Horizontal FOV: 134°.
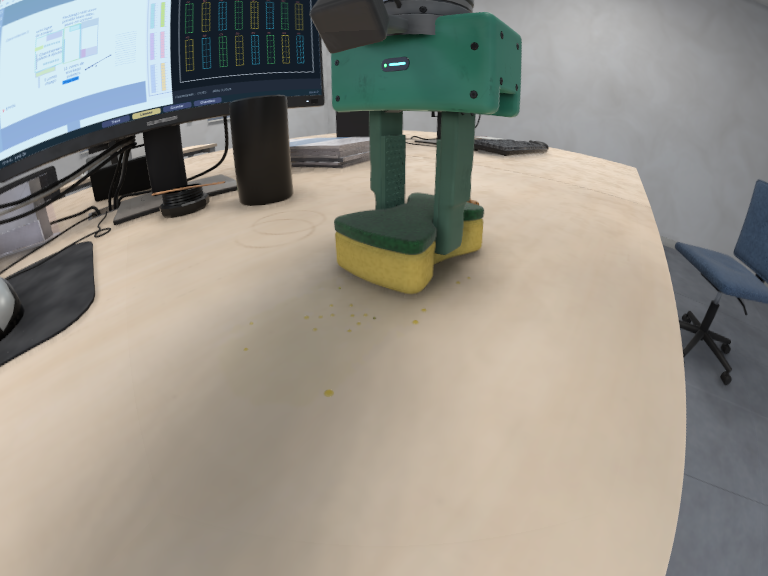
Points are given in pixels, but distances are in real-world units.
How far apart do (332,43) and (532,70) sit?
3560 millimetres

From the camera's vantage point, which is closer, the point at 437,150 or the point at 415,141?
the point at 437,150

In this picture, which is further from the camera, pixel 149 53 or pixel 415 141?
pixel 415 141

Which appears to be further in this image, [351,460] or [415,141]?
[415,141]

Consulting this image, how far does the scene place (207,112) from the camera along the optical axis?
37.9 cm

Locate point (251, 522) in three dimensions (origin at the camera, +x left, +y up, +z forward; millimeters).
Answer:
(38, -67, 72)

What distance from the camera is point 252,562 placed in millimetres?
61

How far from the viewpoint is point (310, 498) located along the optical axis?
8.1 cm

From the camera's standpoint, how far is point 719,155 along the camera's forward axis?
1.642m

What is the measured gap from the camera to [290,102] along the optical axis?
0.453 m

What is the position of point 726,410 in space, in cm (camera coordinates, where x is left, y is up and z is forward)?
(-142.3, -50.9, 75.5)

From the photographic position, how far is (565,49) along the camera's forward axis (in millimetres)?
2232

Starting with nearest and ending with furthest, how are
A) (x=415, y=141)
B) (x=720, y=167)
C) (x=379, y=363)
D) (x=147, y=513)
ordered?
(x=147, y=513) < (x=379, y=363) < (x=415, y=141) < (x=720, y=167)

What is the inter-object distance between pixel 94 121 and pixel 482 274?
1.653 feet

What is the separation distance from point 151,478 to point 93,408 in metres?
0.054

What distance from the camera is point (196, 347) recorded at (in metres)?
0.138

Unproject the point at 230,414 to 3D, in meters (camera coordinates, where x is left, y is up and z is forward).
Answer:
(0.057, -0.047, 0.106)

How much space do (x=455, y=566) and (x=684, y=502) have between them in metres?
1.147

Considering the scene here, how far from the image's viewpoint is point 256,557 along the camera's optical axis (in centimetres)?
6.2

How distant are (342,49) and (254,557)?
17.0 centimetres

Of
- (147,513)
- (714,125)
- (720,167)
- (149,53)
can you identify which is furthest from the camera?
(720,167)

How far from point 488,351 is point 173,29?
1.780 feet

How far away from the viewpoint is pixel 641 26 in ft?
5.302
